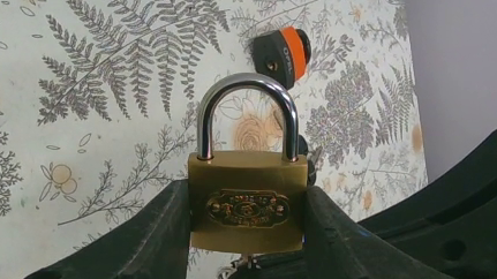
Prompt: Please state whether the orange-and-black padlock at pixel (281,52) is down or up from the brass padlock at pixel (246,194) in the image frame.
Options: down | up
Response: up

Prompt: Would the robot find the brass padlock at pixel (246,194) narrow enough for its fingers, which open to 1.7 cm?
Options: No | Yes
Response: No

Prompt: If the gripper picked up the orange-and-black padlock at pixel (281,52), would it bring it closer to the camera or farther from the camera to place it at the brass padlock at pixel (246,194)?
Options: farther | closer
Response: closer

